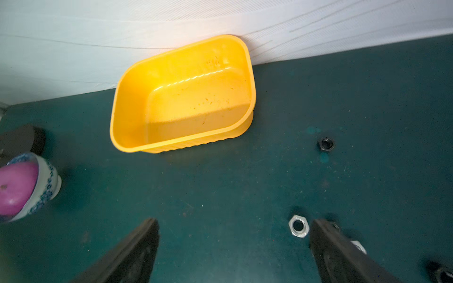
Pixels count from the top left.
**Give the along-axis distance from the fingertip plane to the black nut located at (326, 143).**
Still 15.5 cm.

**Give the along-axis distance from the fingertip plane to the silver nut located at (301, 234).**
Still 7.4 cm.

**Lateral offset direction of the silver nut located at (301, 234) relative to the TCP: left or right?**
Hmm, right.

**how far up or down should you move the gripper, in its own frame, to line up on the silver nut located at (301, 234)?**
It's 11.1 cm down in the gripper's frame.

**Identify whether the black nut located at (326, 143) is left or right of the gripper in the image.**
Right, as far as I can tell.

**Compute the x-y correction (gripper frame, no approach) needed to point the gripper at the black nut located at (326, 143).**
It's 14.9 cm right and 2.7 cm down.

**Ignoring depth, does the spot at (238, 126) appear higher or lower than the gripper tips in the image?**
The spot at (238, 126) is higher in the image.

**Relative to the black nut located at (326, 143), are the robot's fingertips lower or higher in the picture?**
The robot's fingertips are lower in the picture.

